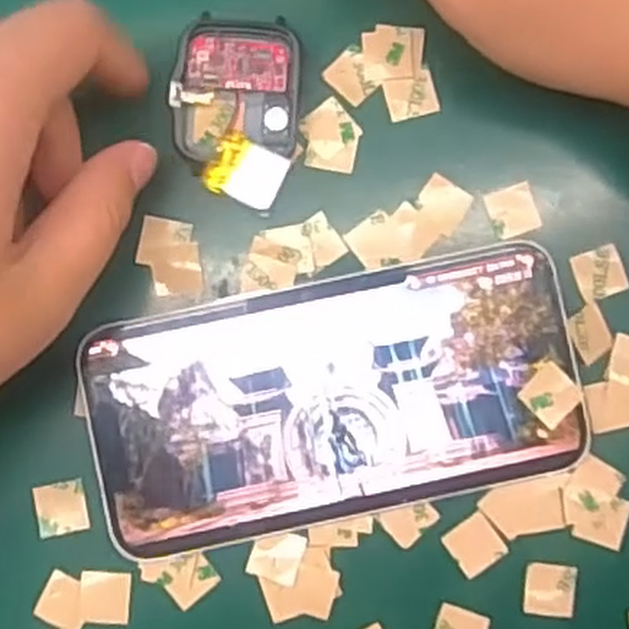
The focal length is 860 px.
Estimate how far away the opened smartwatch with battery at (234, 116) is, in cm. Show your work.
Opposite edges: (242, 21), (242, 206)
Physical size across the line of sight ≈ 5.5 cm
Size in pixels = 206 − 21 = 185 px
Distance = focal length × physical size / size in pixels = 860 × 5.5 / 185 = 25.6 cm
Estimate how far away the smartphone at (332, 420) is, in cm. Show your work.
Opposite edges: (90, 446), (571, 349)
Physical size across the line of sight ≈ 14.8 cm
Size in pixels = √((571 − 90)² + (446 − 349)²) = 491 px
Distance = focal length × physical size / size in pixels = 860 × 14.8 / 491 = 25.9 cm
